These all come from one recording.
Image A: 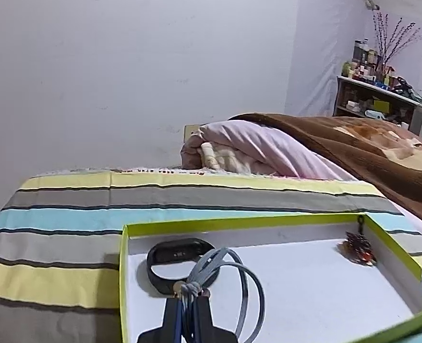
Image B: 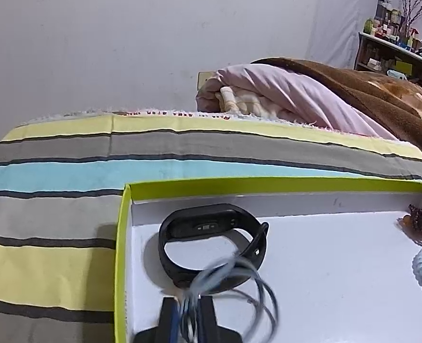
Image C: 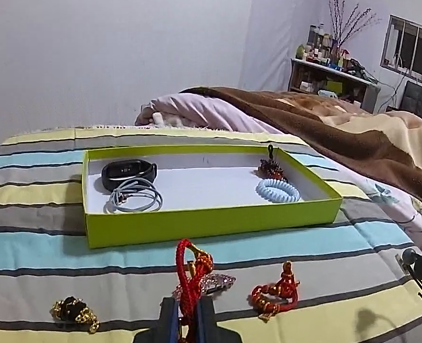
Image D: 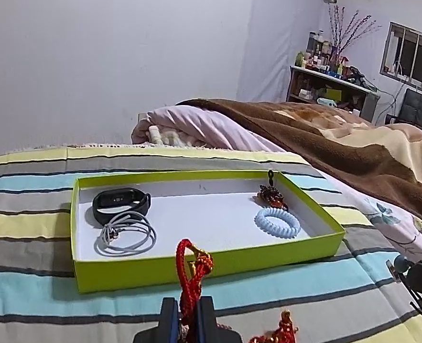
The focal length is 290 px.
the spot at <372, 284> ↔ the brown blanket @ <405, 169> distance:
0.625 meters
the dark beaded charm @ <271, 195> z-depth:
0.384 meters
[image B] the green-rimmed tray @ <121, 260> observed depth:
0.126 meters
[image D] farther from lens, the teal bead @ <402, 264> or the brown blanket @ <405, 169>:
the brown blanket
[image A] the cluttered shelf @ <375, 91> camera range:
2.196 meters
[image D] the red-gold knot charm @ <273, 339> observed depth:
0.189 meters
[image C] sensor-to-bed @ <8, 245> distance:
0.210 meters
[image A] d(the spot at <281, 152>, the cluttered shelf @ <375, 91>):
2.121 meters
